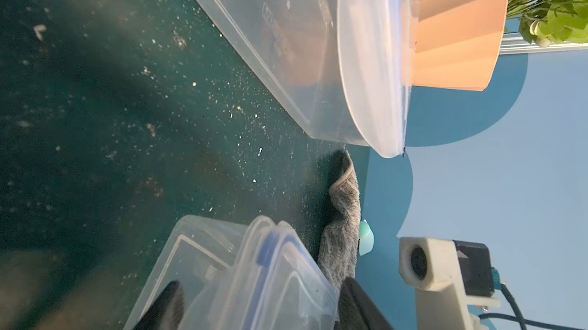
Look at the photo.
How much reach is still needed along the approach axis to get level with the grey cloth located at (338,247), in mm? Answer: about 165 mm
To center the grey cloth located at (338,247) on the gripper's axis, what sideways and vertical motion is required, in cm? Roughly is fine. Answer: right by 9 cm and down by 17 cm
